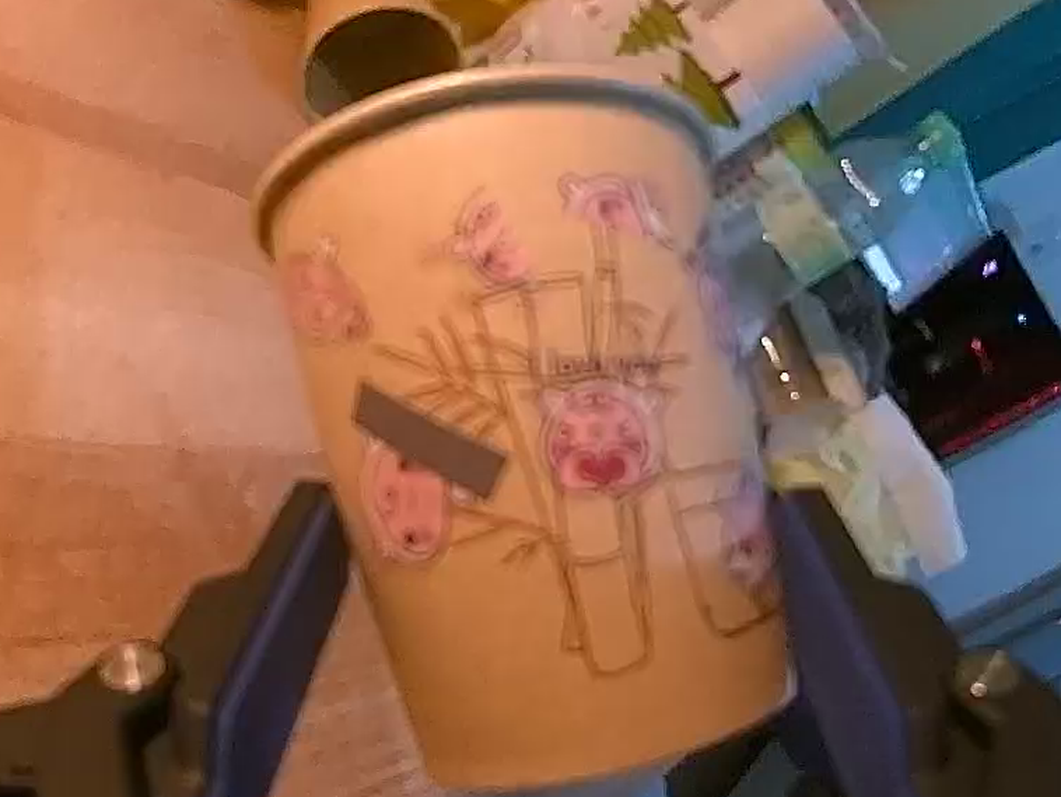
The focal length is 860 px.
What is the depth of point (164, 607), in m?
0.18
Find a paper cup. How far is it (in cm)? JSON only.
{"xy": [533, 418], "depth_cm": 9.5}
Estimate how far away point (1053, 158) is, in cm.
215.0
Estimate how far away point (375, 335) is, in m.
0.10
